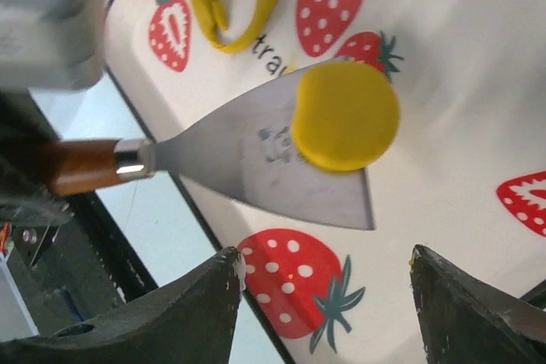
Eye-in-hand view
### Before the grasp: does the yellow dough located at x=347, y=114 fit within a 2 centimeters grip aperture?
no

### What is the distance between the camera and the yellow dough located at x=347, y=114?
I'd estimate 18.0 centimeters.

